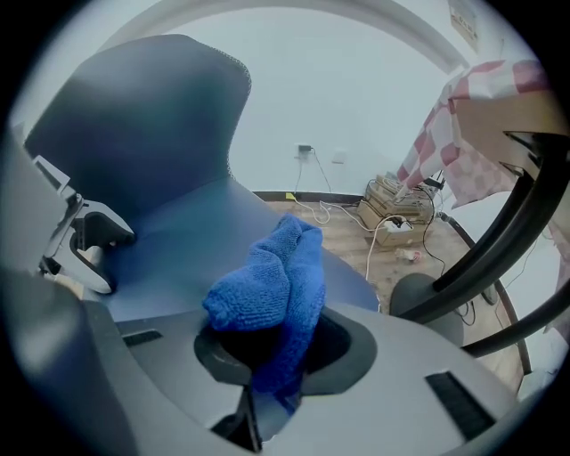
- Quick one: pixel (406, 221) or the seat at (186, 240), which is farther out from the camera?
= pixel (406, 221)
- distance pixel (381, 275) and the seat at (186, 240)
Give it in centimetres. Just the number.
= 80.5
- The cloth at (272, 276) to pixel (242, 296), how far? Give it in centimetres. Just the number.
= 2.3
